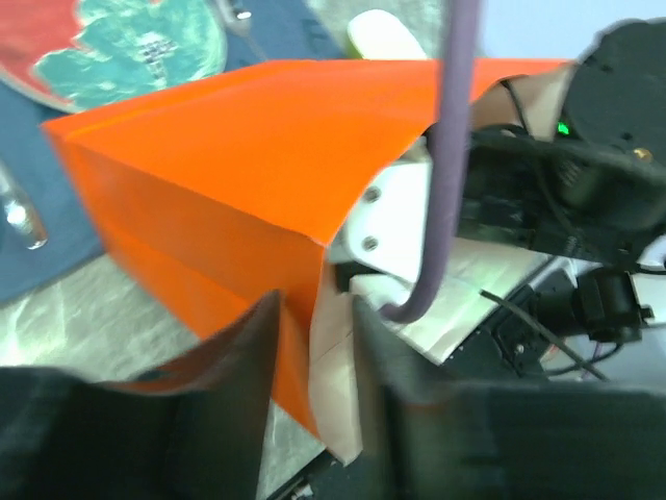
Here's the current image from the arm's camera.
Query: From the camera's point of view, is the point at (72, 224) more than 60 centimetres away?
Result: no
Query: Which has the larger distance to the camera, the point at (574, 94) or the point at (91, 314)?
Result: point at (91, 314)
Query: I want to know how far the point at (136, 306) is from the point at (91, 314). (Unit: cm)
Result: 3.3
Query: Who is nearer to the camera, the point at (624, 255) or the point at (136, 306)?
Result: point at (624, 255)
Query: The point at (605, 193) vs the point at (536, 113), which is nearer the lens?
Result: point at (605, 193)
Query: What's the distance between the point at (605, 193) and the point at (624, 255)? (Unit: cm)
Result: 6.1
